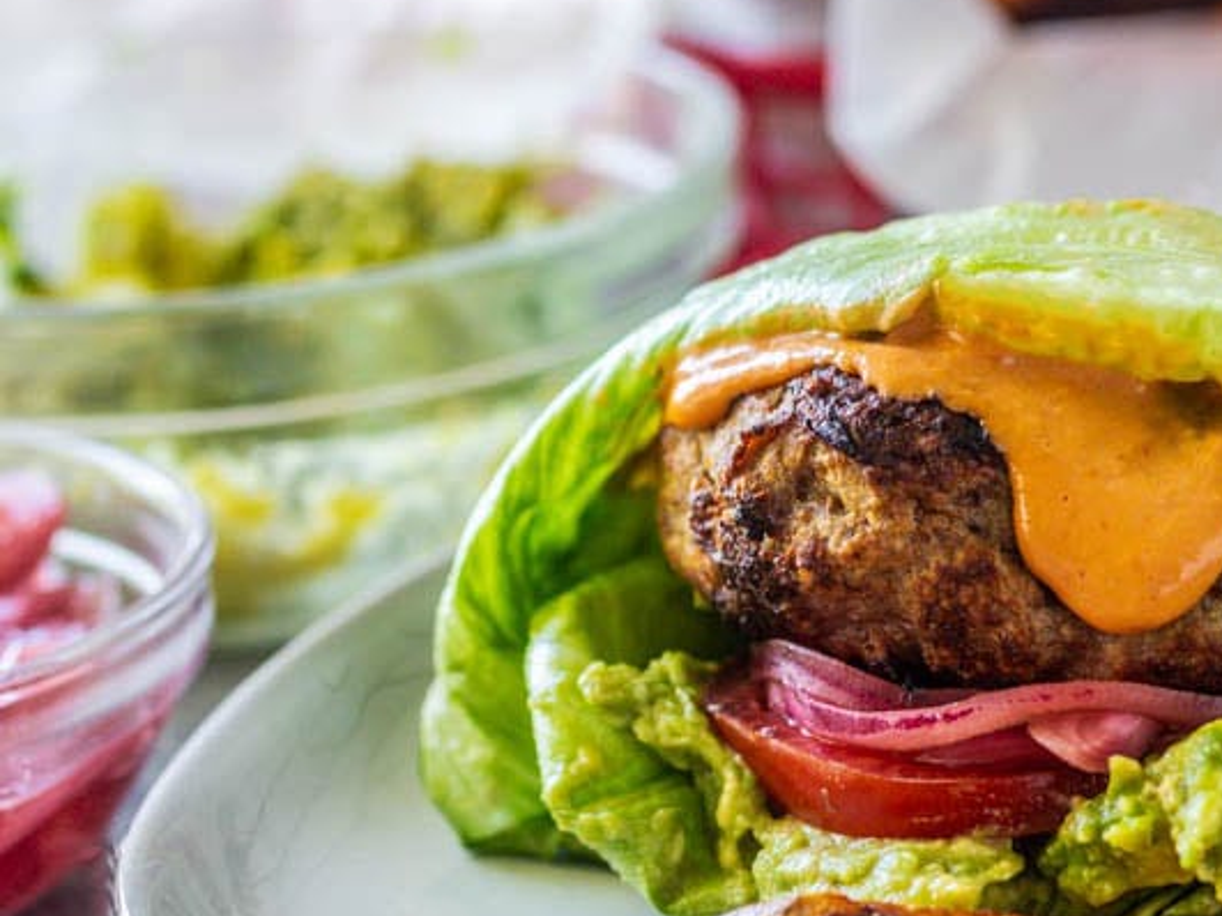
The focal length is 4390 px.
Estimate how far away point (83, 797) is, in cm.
55.7
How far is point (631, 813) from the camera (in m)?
0.538
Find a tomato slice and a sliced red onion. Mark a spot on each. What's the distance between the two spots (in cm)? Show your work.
Tomato slice: at (889, 779), depth ≈ 52.6 cm
Sliced red onion: at (960, 712), depth ≈ 52.1 cm
Offset across the image ≈ 1.2 cm
Depth offset = 52.6 - 52.1 = 0.5 cm
Straight-line distance = √(offset across the image² + depth offset²) = √(1.2² + 0.5²) = 1.3 cm
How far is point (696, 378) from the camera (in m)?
0.539
